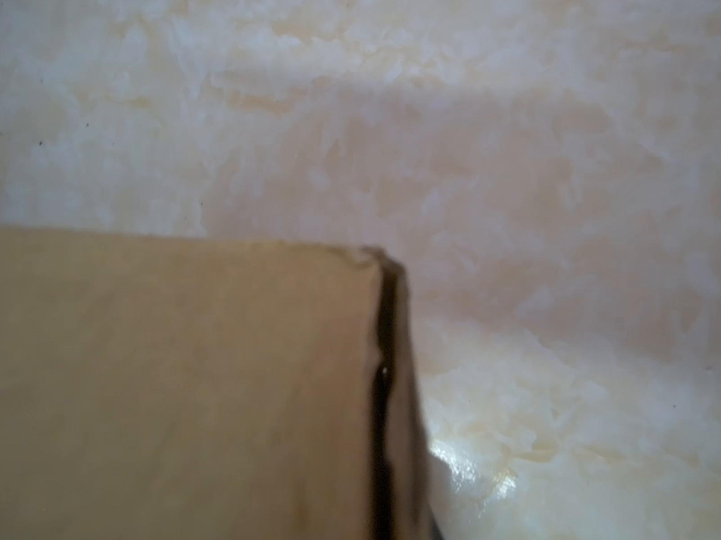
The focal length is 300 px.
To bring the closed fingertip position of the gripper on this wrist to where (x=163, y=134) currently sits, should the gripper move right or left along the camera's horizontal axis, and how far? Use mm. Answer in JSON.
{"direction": "left", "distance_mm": 153}

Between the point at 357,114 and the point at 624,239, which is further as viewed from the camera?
the point at 357,114

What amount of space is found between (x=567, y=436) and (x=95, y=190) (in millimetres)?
367

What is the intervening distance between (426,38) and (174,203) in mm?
206

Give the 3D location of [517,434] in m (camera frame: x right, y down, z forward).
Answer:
(0.094, 0.091, 0.174)

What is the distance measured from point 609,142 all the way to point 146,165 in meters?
0.31

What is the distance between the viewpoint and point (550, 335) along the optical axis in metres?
0.17

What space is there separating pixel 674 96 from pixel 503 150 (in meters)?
0.10

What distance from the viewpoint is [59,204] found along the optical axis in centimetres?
25.7

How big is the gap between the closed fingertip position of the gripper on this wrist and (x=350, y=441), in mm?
74

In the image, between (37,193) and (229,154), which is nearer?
(229,154)

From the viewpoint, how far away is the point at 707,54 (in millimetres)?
157

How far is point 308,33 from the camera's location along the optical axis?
21.2 centimetres

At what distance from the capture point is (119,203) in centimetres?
24.4

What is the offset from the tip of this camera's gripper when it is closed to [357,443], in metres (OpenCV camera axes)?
(-0.007, 0.034, 0.065)

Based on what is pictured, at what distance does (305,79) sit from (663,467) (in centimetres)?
30.8

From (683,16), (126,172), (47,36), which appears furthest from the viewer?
(47,36)

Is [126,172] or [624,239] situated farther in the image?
[126,172]

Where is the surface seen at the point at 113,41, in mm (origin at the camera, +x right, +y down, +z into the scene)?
(-192, -167, 250)

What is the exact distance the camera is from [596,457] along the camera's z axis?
16.3 centimetres

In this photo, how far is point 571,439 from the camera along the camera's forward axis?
0.547 ft

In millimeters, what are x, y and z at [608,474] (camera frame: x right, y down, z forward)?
(141, 108, 162)

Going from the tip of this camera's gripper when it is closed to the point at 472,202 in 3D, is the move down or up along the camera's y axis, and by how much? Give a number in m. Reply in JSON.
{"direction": "up", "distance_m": 0.090}

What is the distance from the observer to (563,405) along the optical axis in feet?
0.55

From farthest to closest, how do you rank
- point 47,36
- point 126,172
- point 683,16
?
point 47,36
point 126,172
point 683,16

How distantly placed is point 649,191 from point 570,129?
0.05 meters

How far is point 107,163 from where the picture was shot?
0.25 meters
